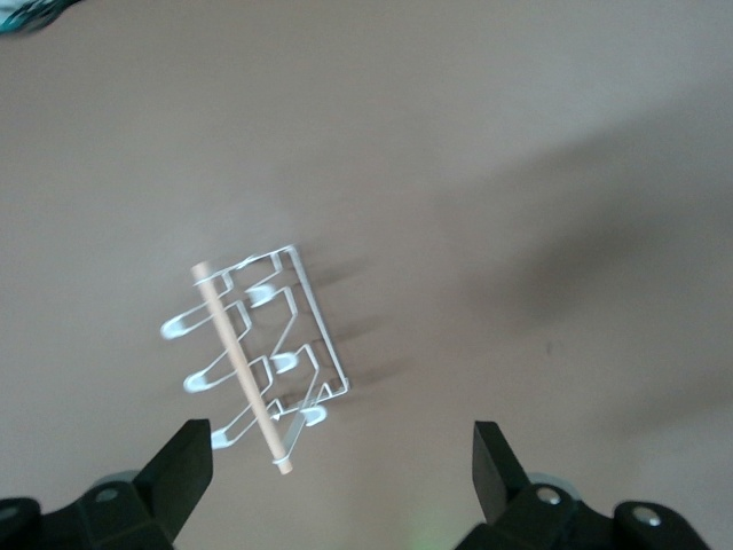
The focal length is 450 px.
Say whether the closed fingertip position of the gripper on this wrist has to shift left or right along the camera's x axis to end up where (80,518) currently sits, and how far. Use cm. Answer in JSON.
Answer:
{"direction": "left", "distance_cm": 5.5}

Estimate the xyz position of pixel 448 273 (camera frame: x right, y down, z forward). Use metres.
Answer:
(0.111, -0.009, 0.630)

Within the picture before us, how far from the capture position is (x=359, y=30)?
0.588m

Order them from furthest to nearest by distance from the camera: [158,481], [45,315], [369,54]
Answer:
[45,315] → [369,54] → [158,481]

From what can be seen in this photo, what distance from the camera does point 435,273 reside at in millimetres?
631

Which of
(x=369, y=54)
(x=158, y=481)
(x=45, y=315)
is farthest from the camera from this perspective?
(x=45, y=315)

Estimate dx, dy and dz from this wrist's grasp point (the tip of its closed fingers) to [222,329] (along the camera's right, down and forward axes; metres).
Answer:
(-0.146, -0.010, 0.306)

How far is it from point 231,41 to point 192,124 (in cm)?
12.2

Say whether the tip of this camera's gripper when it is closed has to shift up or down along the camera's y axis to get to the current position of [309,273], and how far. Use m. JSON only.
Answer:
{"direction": "up", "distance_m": 0.072}

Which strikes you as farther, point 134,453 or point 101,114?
point 134,453

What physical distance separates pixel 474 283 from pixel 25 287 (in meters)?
0.657

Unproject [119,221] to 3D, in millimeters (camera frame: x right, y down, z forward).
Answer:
(-359, -84, 632)

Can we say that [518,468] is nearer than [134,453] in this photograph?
Yes

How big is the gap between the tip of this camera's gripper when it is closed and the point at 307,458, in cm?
56.0

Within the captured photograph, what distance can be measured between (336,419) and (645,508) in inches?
23.61

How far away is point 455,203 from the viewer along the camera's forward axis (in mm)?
617

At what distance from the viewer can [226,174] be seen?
2.031 ft

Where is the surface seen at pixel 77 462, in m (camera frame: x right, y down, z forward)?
(-0.456, 0.284, 0.685)

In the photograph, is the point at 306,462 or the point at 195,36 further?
the point at 306,462

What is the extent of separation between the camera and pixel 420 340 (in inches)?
25.38

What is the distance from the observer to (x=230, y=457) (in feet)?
2.228

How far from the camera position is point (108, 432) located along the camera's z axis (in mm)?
677

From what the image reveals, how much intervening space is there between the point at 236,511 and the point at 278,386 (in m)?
0.218

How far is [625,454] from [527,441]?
15.0 cm

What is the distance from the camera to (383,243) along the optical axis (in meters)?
0.627

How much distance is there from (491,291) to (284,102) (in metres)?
0.390

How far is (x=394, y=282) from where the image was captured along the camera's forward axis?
634 mm
